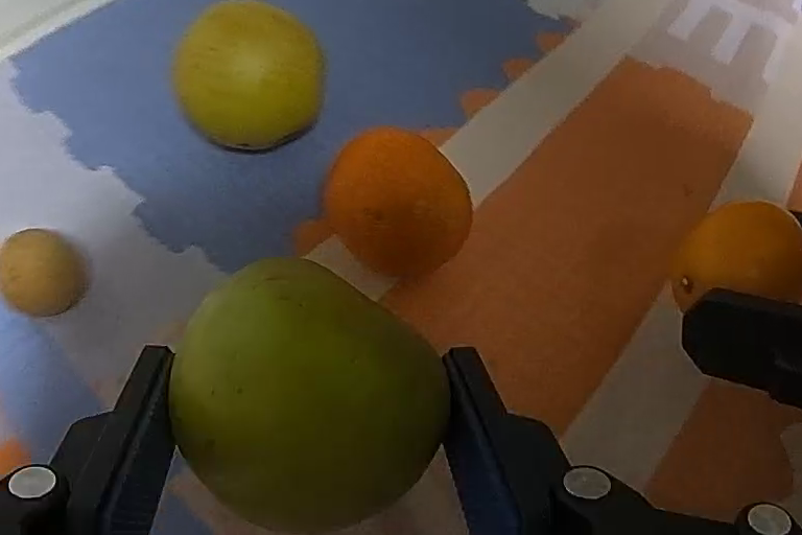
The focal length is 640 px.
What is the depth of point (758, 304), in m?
0.100
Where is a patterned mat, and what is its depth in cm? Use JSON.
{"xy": [578, 200], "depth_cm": 18.9}
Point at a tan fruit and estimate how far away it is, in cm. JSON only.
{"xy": [42, 273], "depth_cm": 16.6}
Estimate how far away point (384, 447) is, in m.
0.096
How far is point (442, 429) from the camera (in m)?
0.105
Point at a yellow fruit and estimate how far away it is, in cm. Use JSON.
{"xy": [249, 74], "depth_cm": 18.9}
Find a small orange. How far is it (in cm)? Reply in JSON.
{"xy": [739, 252], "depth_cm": 11.2}
